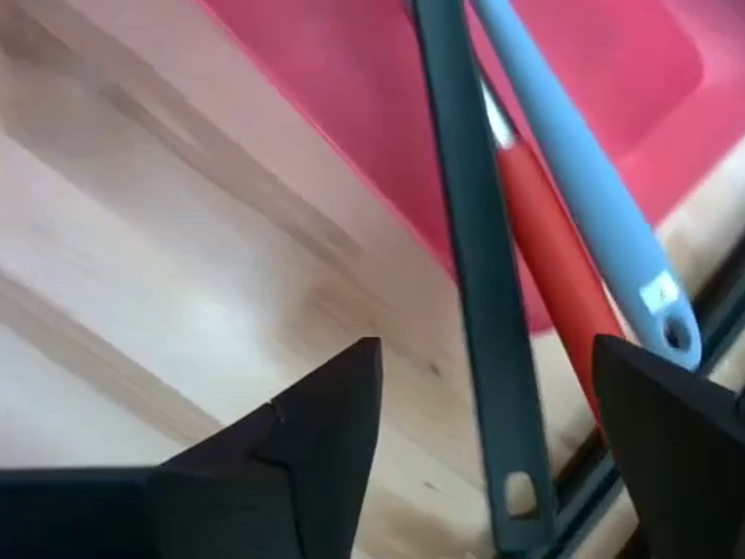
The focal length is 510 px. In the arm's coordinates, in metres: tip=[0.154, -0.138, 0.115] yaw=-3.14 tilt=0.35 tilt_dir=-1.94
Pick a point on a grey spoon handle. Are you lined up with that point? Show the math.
Grey spoon handle: at (492, 295)
Where the gripper would land: (462, 330)
Offset right in the image ≈ 0.010 m
Offset up in the image ≈ 0.010 m
Image right, in the arm's axes = (cos(yaw), sin(yaw)) = (cos(-3.14), sin(-3.14)) = (-1.000, -0.002)
Image up, in the arm's axes = (-sin(yaw), cos(yaw)) = (0.002, -1.000)
Move = offset right × image right + offset up × image up = 0.010 × (-1.000, -0.002) + 0.010 × (0.002, -1.000) = (-0.010, -0.010) m
Goal = tip + move = (0.154, -0.138) + (-0.010, -0.010) = (0.144, -0.148) m
Length of the move = √((-0.010)² + (-0.010)²) = 0.014 m
Lined up (within 0.02 m)? 0.014 < 0.02, so yes
